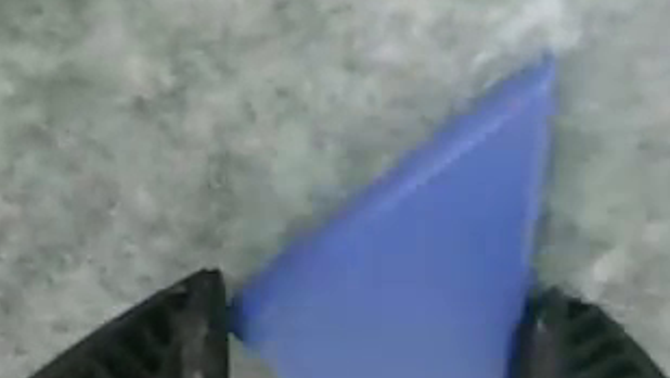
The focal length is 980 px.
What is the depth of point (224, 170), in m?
0.12
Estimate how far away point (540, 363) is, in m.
0.11
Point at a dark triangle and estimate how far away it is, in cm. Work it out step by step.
Pixel: (430, 259)
Edge pixels: (266, 269), (525, 308)
Apparent size = √((525 - 266)² + (308 - 269)²) = 262 px
Actual size ≈ 3.1 cm
Depth = focal length · actual size / apparent size = 980 · 3.1 / 262 = 11.6 cm
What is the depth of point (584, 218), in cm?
11.7
